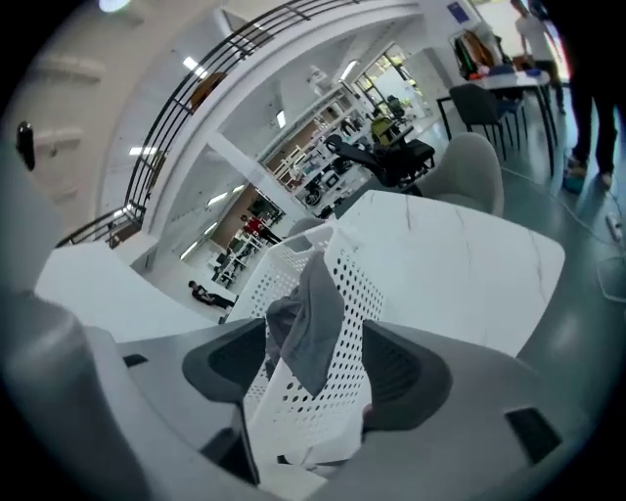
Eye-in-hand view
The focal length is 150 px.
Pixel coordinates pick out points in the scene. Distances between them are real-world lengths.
Query: Distance between point (432,164) and point (281,273) please
Result: Approximately 1.72 meters.
Query: Compare the depth of point (326,160) and point (343,269). Which is farther?
Result: Point (326,160).
Query: How much more distant from the viewpoint is point (432,164) than point (281,273)?
Result: Approximately 0.71 meters.
Query: Taking depth into account, what's the distance between point (264,188) and point (343,269)?
Result: Approximately 2.46 meters.
Query: What depth would a depth sensor at the camera report for point (264,188)?
Result: Approximately 2.28 meters.
Query: the depth at point (225,126)?
Result: Approximately 1.81 meters.
Query: Estimate the camera's range to point (318,133).
Result: Approximately 2.03 meters.
Query: What's the as-the-crow-flies distance from point (318,133) to point (225,126)?
Result: Approximately 1.54 meters.
